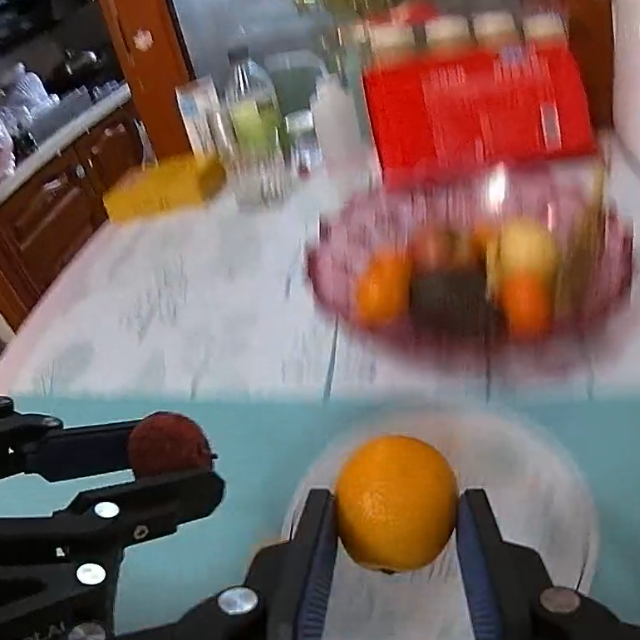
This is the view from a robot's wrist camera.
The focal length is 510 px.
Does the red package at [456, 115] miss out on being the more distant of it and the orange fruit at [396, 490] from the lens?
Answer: No
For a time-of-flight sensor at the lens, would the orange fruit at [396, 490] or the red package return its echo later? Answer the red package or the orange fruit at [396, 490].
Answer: The red package
